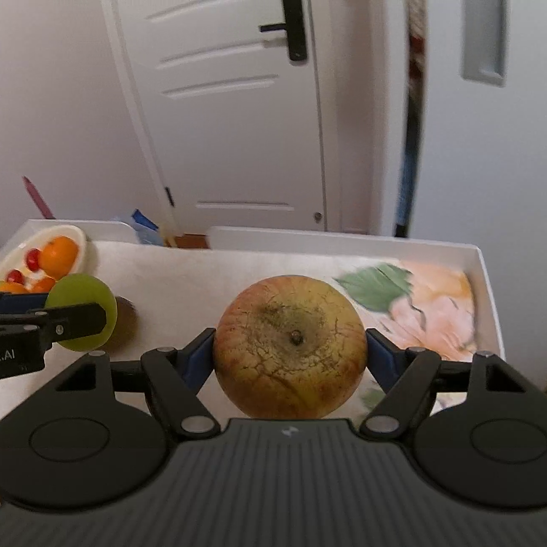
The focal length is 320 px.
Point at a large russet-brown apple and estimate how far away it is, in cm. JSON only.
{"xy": [290, 345], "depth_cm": 10.9}
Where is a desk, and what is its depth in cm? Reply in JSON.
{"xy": [184, 269], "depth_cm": 32.4}
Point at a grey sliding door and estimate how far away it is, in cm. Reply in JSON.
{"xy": [537, 126], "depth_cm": 21.9}
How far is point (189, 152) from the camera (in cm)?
125.2
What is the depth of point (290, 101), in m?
1.012
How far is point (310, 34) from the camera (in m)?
0.823
